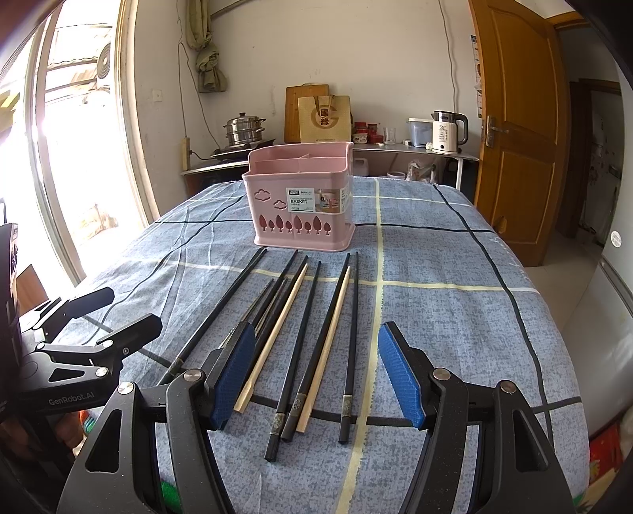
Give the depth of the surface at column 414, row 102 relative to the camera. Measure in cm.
Approx. 126.3 centimeters
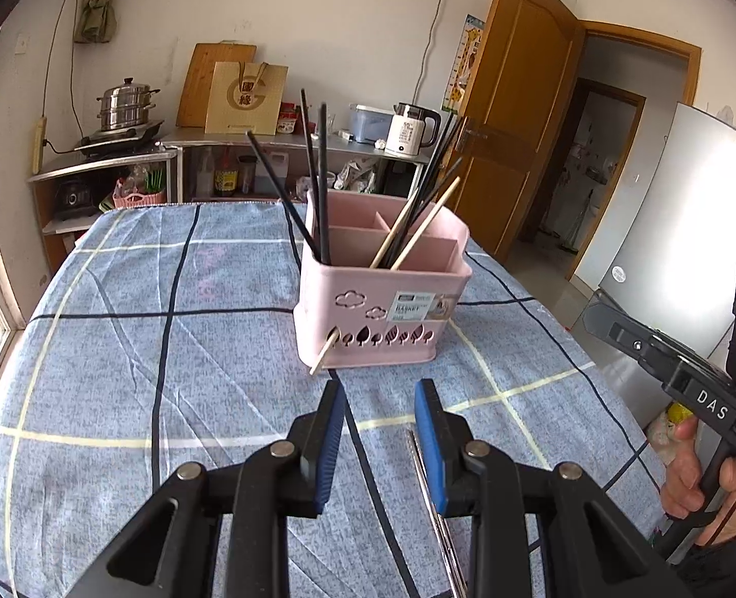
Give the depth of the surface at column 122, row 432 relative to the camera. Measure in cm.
Approx. 17.5 centimeters
